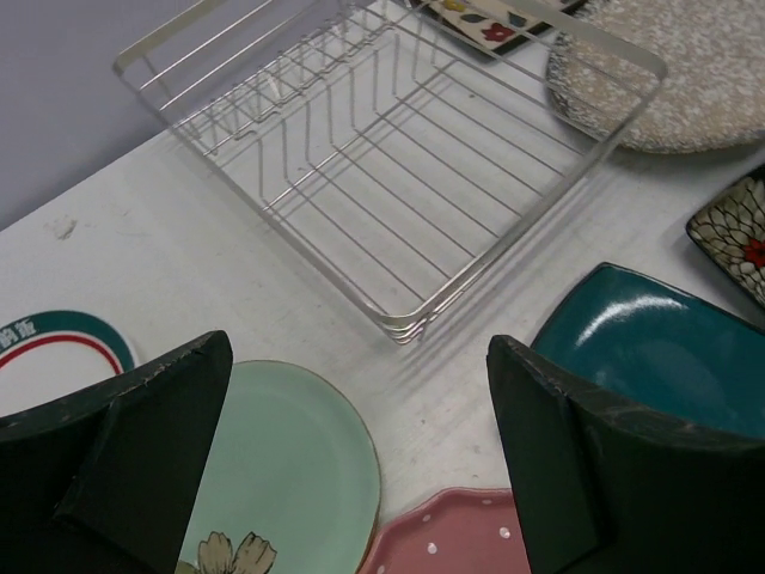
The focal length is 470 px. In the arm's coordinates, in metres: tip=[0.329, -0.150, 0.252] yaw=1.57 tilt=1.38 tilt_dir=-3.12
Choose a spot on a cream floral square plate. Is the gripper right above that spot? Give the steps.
Cream floral square plate: pixel (729, 226)
Where the gripper would land: (404, 460)
Error right in the picture ≈ 0.285 m
Error up in the picture ≈ 0.184 m
Picture right, in the arm's axes = (cos(yaw), sin(yaw)) = (cos(1.57), sin(1.57)) = (0.001, 1.000)
Picture up, in the arm's axes = (-sin(yaw), cos(yaw)) = (-1.000, 0.001)
Move = error right * picture right + error up * picture up = 0.285 * (0.001, 1.000) + 0.184 * (-1.000, 0.001) = (-0.184, 0.285) m
Goal = tip + move = (0.329, -0.150) + (-0.184, 0.285) = (0.145, 0.135) m
Distance to move = sqrt((-0.184)^2 + 0.285^2) = 0.339 m
Lined up (within 0.02 m)? 0.339 >= 0.02, so no
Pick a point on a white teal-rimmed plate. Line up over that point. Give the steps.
White teal-rimmed plate: pixel (56, 353)
Where the gripper would land: (404, 460)
Error right in the picture ≈ -0.315 m
Error up in the picture ≈ 0.092 m
Picture right, in the arm's axes = (cos(yaw), sin(yaw)) = (cos(1.57), sin(1.57)) = (0.001, 1.000)
Picture up, in the arm's axes = (-sin(yaw), cos(yaw)) = (-1.000, 0.001)
Move = error right * picture right + error up * picture up = -0.315 * (0.001, 1.000) + 0.092 * (-1.000, 0.001) = (-0.092, -0.315) m
Goal = tip + move = (0.329, -0.150) + (-0.092, -0.315) = (0.237, -0.465) m
Distance to move = sqrt((-0.092)^2 + (-0.315)^2) = 0.328 m
Already lined up (within 0.02 m)? 0.328 >= 0.02, so no
